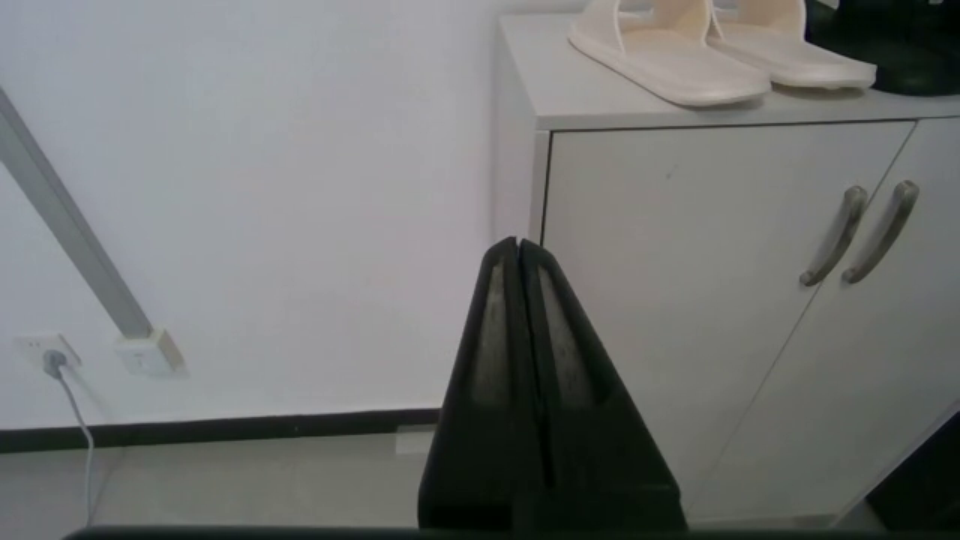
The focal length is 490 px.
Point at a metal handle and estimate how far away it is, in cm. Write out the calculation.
Position in the image: (908, 192)
Opposite edges: (853, 284), (914, 184)
Size in pixels = √((914 − 853)² + (284 − 184)²) = 117 px
True size ≈ 8.0 cm
Distance from the camera = focal length × true size / size in pixels = 490 × 8.0 / 117 = 33.5 cm
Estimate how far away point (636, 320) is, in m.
0.372
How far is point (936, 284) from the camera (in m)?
0.381
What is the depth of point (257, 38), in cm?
46.5
